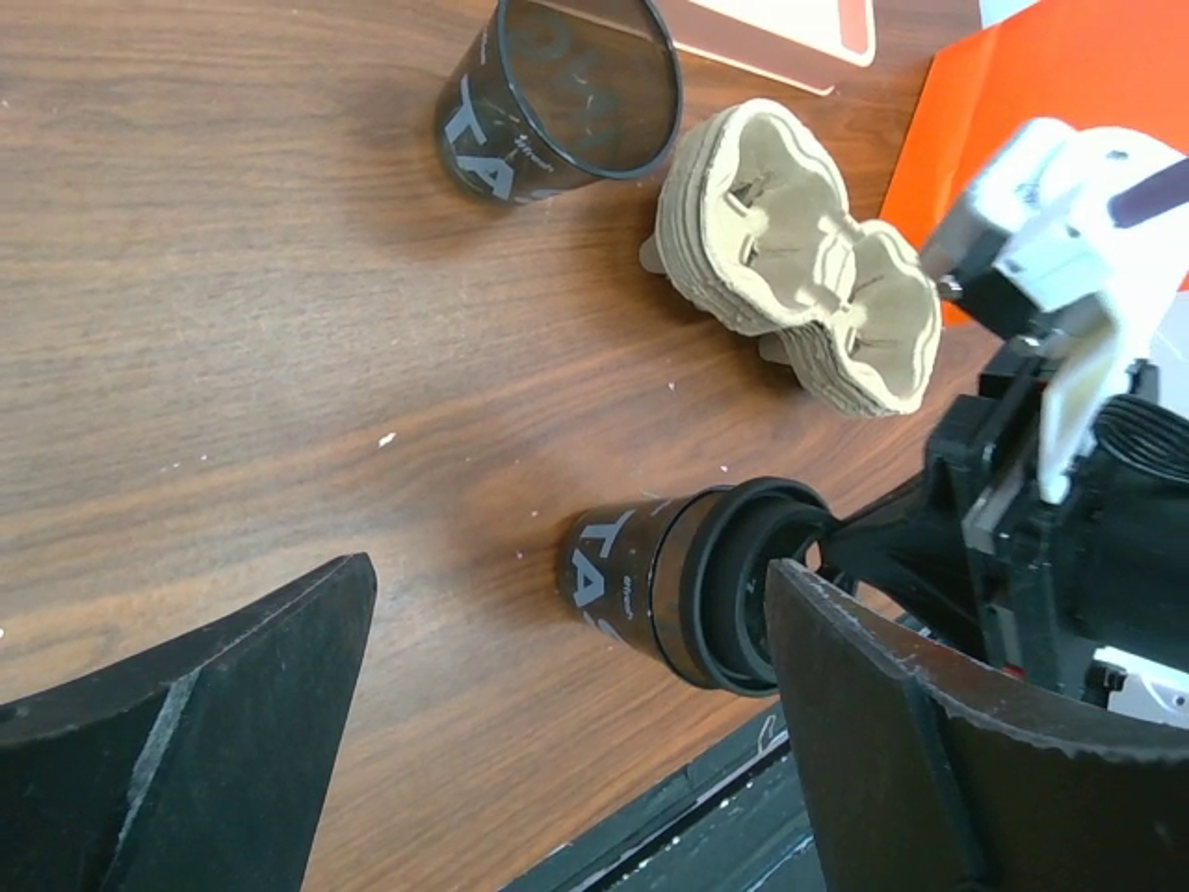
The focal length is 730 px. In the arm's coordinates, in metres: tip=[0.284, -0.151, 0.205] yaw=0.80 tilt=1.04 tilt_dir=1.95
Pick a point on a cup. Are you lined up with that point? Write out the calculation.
Cup: pixel (560, 101)
Going straight down, the gripper lands at: (316, 532)
Gap right in the picture ≈ 0.098 m
Gap up in the picture ≈ 0.206 m
Picture right, in the arm's axes = (cos(yaw), sin(yaw)) = (cos(0.80), sin(0.80)) = (0.697, 0.717)
Picture up, in the arm's axes = (-sin(yaw), cos(yaw)) = (-0.717, 0.697)
Move = gap right × picture right + gap up × picture up = 0.098 × (0.697, 0.717) + 0.206 × (-0.717, 0.697) = (-0.079, 0.214) m
Target = tip + move = (0.284, -0.151) + (-0.079, 0.214) = (0.205, 0.063) m
Distance to move = √((-0.079)² + 0.214²) = 0.228 m
Lined up (within 0.02 m)? 0.228 ≥ 0.02, so no
